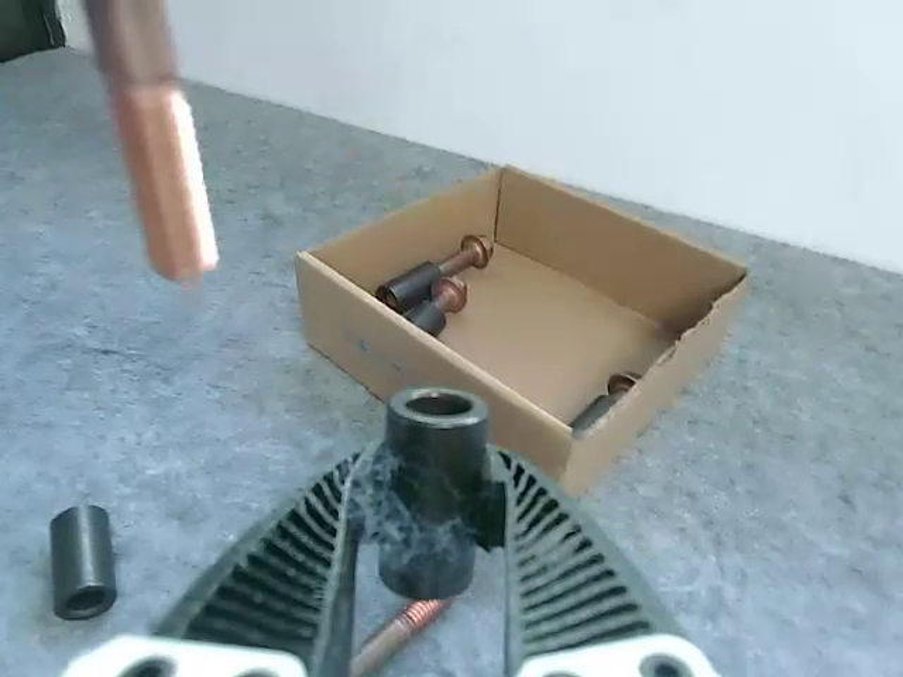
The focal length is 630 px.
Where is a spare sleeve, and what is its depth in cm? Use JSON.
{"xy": [83, 560], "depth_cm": 20.2}
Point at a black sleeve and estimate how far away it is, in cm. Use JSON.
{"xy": [431, 487], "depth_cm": 10.4}
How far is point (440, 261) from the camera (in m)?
0.354
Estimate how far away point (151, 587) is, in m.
0.213
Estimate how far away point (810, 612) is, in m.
0.220
